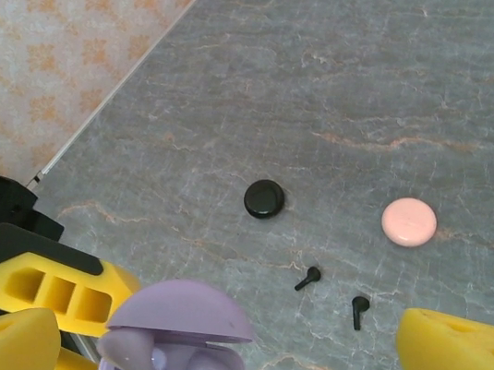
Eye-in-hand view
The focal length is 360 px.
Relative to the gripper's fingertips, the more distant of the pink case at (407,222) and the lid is the pink case.
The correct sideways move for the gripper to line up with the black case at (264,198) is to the right.
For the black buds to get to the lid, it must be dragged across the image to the left.
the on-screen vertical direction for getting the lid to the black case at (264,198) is up
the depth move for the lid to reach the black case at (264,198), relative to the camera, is farther
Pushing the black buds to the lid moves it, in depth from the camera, closer
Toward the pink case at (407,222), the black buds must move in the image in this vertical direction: up.
